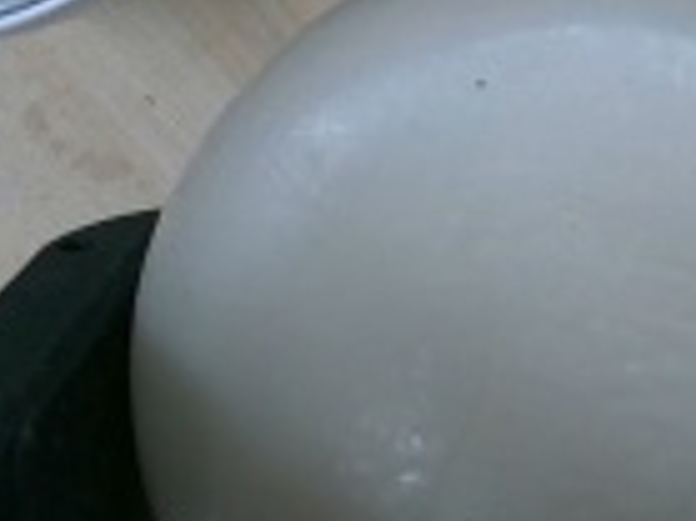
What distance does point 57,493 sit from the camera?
2.88 inches

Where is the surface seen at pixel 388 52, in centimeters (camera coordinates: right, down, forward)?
(0.3, -1.4, 7.2)

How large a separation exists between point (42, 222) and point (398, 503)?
0.460ft

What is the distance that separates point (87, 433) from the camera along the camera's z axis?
7.8 centimetres

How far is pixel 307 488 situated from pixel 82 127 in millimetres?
134

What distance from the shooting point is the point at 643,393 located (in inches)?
2.84

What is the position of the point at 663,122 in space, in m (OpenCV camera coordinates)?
(0.021, -0.009, 0.069)

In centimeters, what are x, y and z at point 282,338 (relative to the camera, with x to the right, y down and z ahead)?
(-0.4, 0.5, 7.5)

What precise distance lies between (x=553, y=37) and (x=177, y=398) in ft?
0.120

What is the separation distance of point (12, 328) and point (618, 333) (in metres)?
0.042

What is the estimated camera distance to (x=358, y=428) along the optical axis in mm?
76

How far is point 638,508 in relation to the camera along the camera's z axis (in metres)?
0.074

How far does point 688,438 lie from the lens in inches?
2.86

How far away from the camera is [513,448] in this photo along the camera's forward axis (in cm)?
7.4

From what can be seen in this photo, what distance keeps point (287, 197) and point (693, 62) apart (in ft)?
0.092

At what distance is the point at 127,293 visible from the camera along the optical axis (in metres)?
0.086

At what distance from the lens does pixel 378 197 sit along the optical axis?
7.2 centimetres
